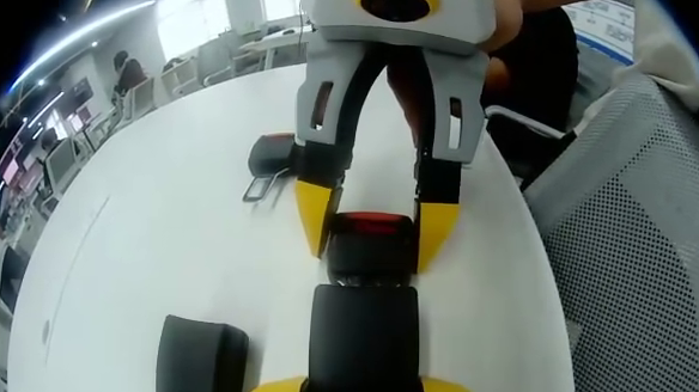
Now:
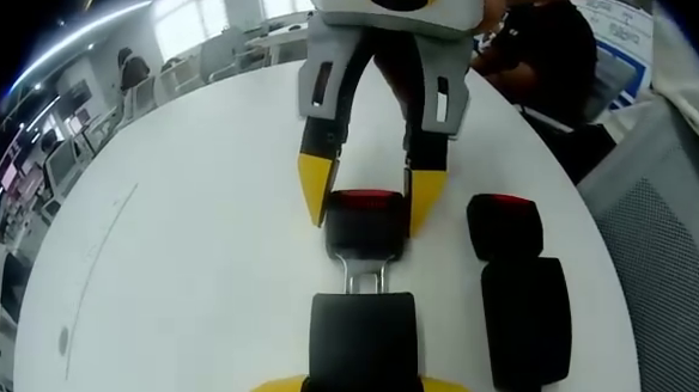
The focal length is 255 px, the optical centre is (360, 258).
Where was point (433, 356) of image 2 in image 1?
[263, 376]
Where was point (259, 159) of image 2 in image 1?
[188, 177]
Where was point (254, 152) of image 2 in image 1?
[188, 170]
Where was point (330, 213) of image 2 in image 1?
moved
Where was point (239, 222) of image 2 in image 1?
[159, 238]
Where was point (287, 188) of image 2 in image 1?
[197, 206]
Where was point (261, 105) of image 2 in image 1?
[213, 120]
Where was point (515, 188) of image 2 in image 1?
hidden
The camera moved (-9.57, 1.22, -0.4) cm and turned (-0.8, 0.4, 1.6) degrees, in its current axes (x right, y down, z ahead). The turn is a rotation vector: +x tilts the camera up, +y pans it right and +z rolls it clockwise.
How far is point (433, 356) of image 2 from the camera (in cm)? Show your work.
Match in image 1: (263, 376)
Lens distortion: too large to triangulate
Depth ≈ 13.2 cm
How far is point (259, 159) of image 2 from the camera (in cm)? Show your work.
Match in image 1: (188, 177)
Lens distortion: too large to triangulate
Depth ≈ 23.5 cm
